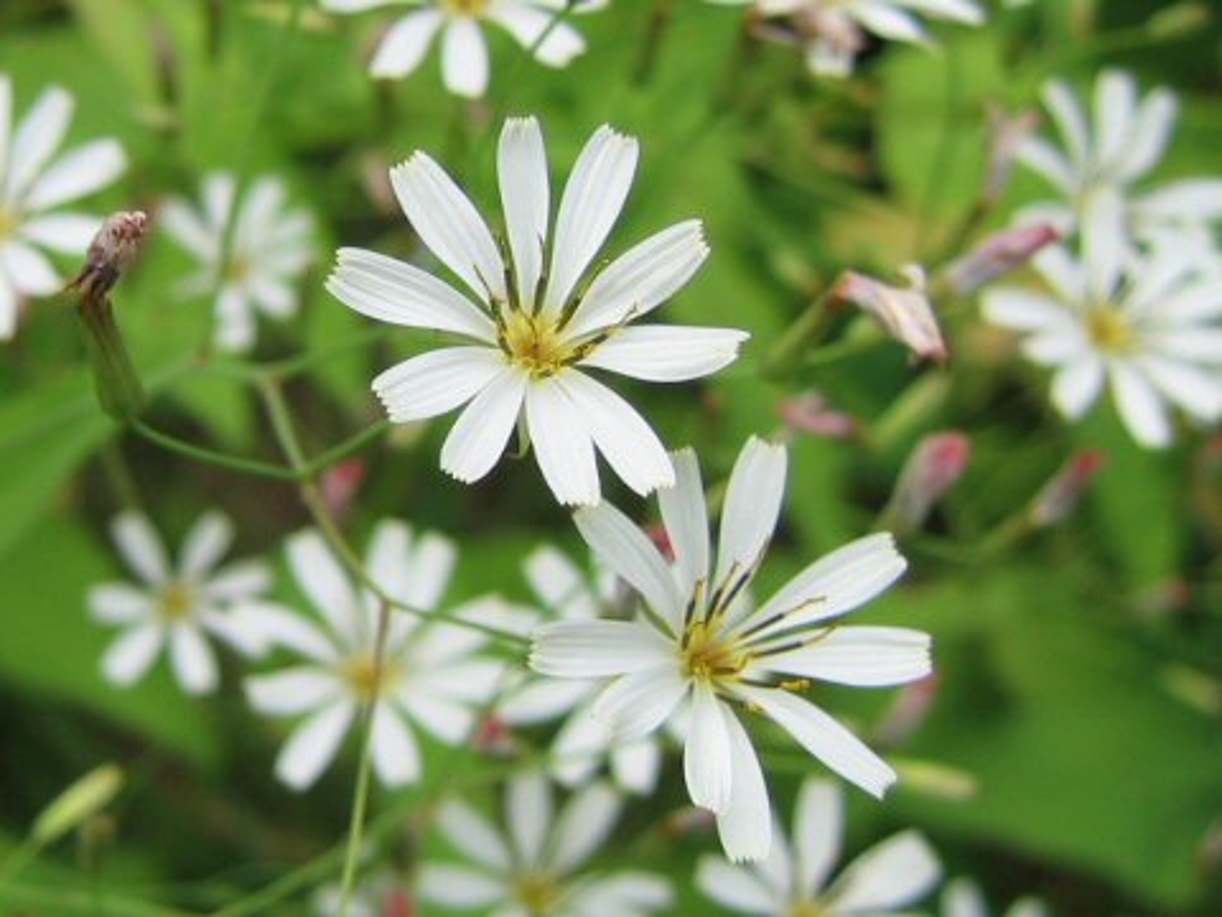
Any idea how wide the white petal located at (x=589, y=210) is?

About 0.3 cm

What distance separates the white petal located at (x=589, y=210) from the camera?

About 14.8 cm

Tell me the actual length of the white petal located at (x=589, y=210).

About 1.0 cm

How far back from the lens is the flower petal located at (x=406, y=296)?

About 14.3 cm

